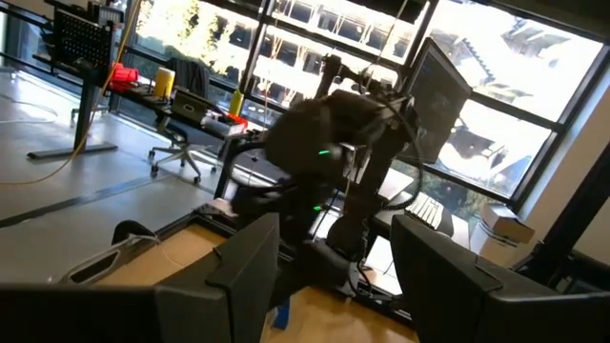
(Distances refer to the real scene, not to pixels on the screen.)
<question>How far do you reckon pixel x=288, y=239 is from pixel x=284, y=69? Reply in plain English.</question>
<answer>The vector from pixel x=288, y=239 to pixel x=284, y=69 has a length of 10.9 feet.</answer>
<question>Determine whether pixel x=288, y=239 is positioned at a distance of less than 1.6 feet from the camera.</question>
<answer>Yes</answer>
<question>So how far is pixel x=36, y=218 from pixel x=148, y=225? Reply in plain English.</question>
<answer>Pixel x=148, y=225 lies at a distance from pixel x=36, y=218 of about 2.0 feet.</answer>
<question>Which is nearer to the camera, would you say: pixel x=463, y=190 or pixel x=148, y=225? Reply in plain English.</question>
<answer>For pixel x=463, y=190 versus pixel x=148, y=225, closer to the camera is pixel x=148, y=225.</answer>
<question>Who is nearer to the camera, pixel x=580, y=32 or pixel x=36, y=218? Reply in plain English.</question>
<answer>Of pixel x=580, y=32 and pixel x=36, y=218, the shallower in depth is pixel x=36, y=218.</answer>
<question>Can you tell how far pixel x=457, y=201 is from the camera? Reply in plain English.</question>
<answer>Pixel x=457, y=201 has a depth from the camera of 10.9 feet.</answer>
<question>What's the camera depth reading for pixel x=284, y=69? Reply in plain English.</question>
<answer>As far as I can tell, pixel x=284, y=69 is 11.3 feet from the camera.</answer>
